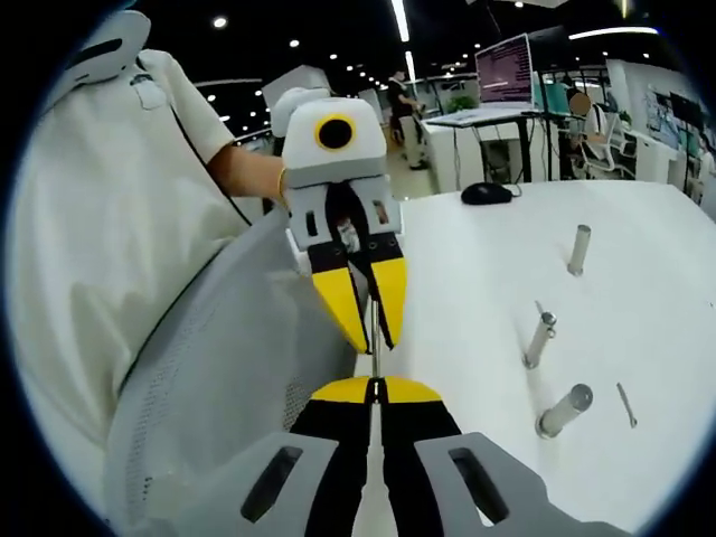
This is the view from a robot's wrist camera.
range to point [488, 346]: 20.3 centimetres.
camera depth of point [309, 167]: 15.3 centimetres.
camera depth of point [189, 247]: 18.4 centimetres.
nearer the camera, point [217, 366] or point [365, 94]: Point [217, 366].
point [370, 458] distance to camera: 15.1 centimetres.
